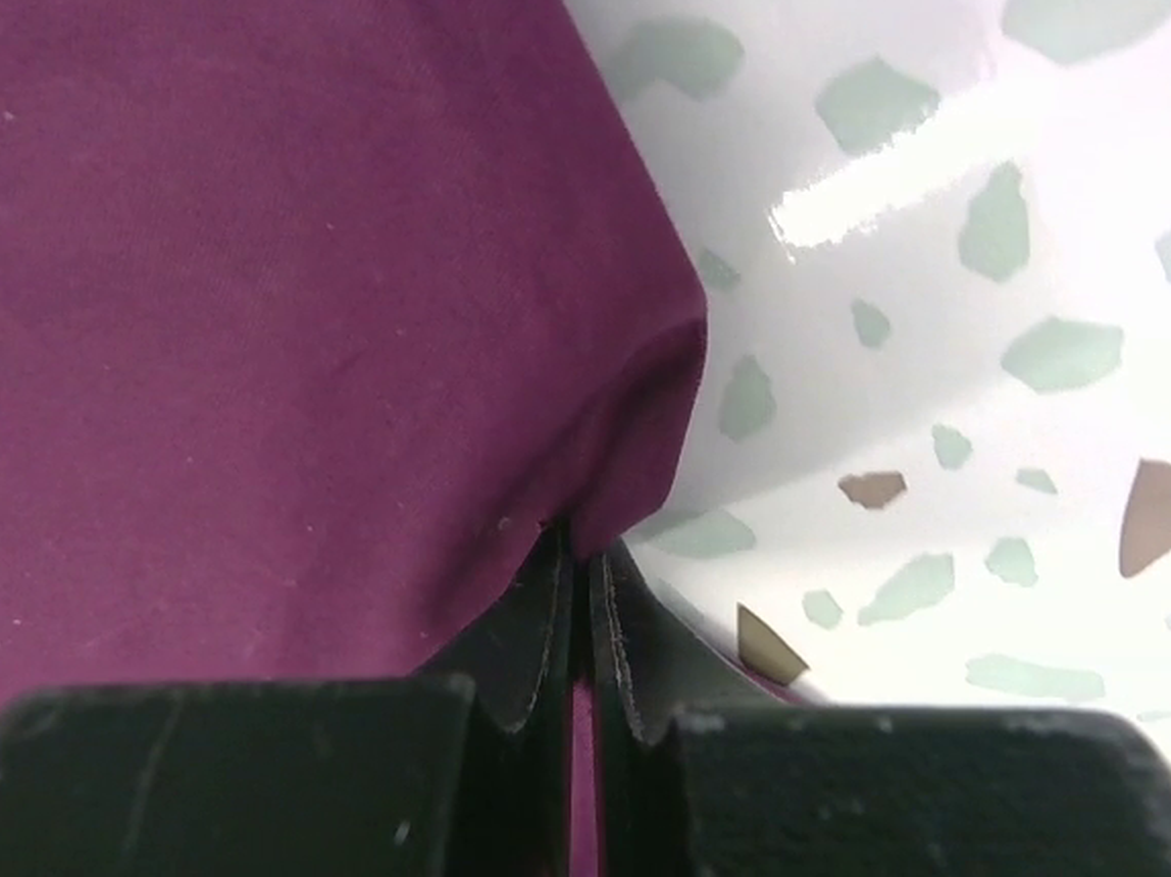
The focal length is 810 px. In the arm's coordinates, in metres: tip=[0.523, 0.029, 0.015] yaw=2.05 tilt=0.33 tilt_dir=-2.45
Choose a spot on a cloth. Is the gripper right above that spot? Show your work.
Cloth: at (313, 298)
Going straight down, the gripper lands at: (582, 543)
Error right in the picture ≈ -0.041 m
Error up in the picture ≈ 0.048 m
Picture right, in the arm's axes = (cos(yaw), sin(yaw)) = (cos(2.05), sin(2.05)) = (-0.461, 0.887)
Picture up, in the arm's axes = (-sin(yaw), cos(yaw)) = (-0.887, -0.461)
Move = error right × picture right + error up × picture up = -0.041 × (-0.461, 0.887) + 0.048 × (-0.887, -0.461) = (-0.024, -0.058) m
New position = tip + move = (0.523, 0.029) + (-0.024, -0.058) = (0.499, -0.029) m
Distance to move = √((-0.024)² + (-0.058)²) = 0.063 m
Lined up (within 0.02 m)? 0.063 ≥ 0.02, so no
